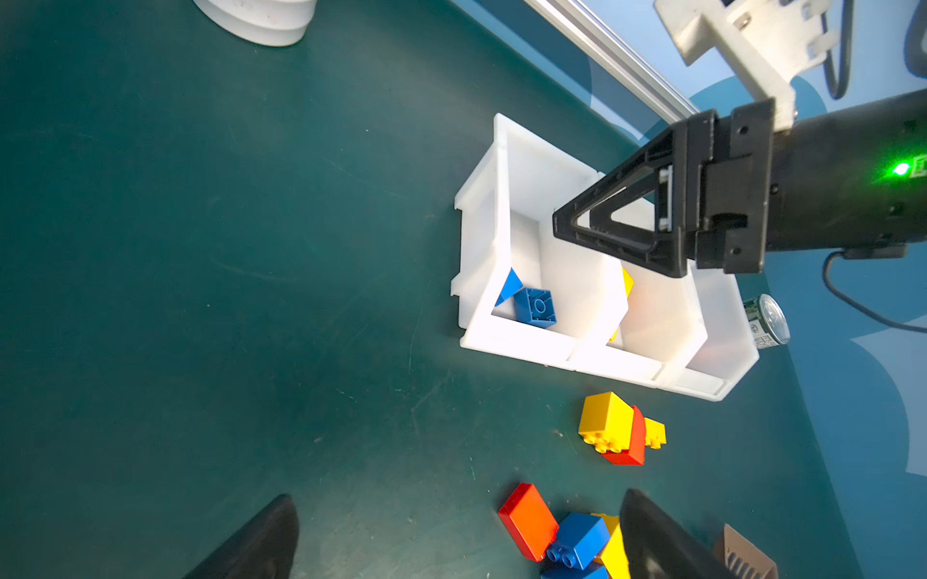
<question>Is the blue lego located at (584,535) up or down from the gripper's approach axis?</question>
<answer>down</answer>
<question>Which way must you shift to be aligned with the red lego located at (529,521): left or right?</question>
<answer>right</answer>
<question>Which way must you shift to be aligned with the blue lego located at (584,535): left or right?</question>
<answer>right</answer>
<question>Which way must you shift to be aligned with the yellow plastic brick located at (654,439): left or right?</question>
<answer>right</answer>
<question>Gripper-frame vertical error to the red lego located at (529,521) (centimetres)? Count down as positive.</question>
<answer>15</answer>
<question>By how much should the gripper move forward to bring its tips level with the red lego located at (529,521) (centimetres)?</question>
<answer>9</answer>
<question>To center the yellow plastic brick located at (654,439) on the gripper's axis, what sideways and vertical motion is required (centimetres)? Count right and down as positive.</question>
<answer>21, 17</answer>
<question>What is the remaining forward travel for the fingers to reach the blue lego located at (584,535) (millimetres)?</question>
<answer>81</answer>
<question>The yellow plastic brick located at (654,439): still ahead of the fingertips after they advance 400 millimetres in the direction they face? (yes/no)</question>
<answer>No</answer>
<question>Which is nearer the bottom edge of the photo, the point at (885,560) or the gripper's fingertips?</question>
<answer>The point at (885,560)</answer>
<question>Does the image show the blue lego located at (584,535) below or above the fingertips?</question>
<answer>Below</answer>
